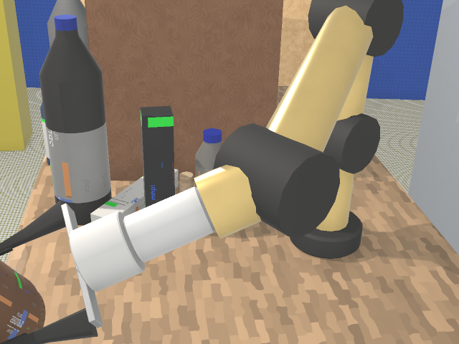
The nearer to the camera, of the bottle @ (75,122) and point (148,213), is point (148,213).
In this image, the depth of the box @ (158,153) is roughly 0.843 m.
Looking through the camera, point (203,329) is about 0.703 m away.
